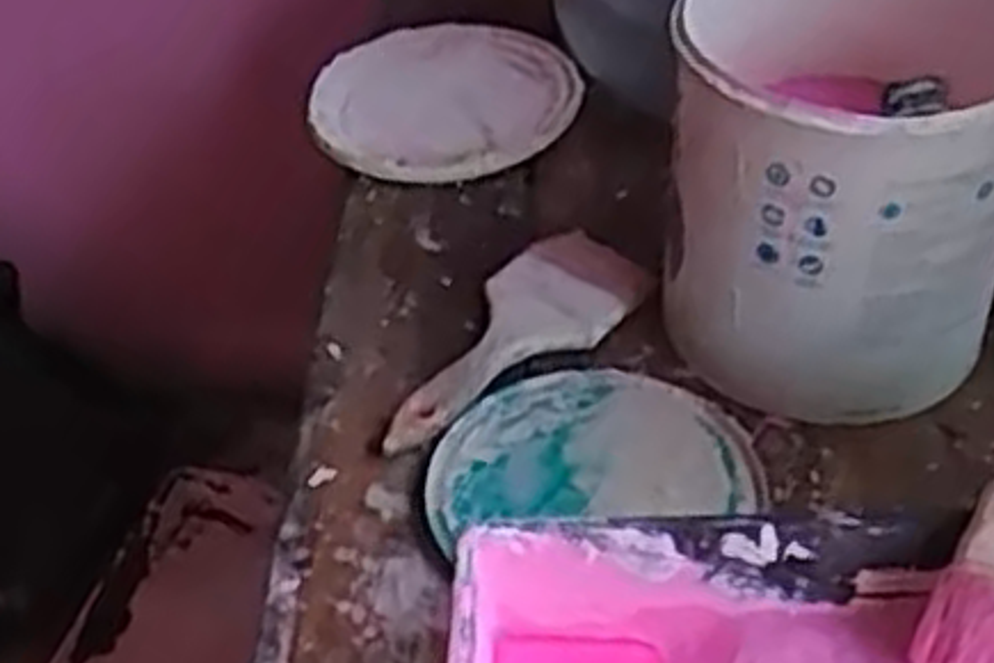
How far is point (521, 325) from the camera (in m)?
0.773
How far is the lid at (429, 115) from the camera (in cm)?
96.7
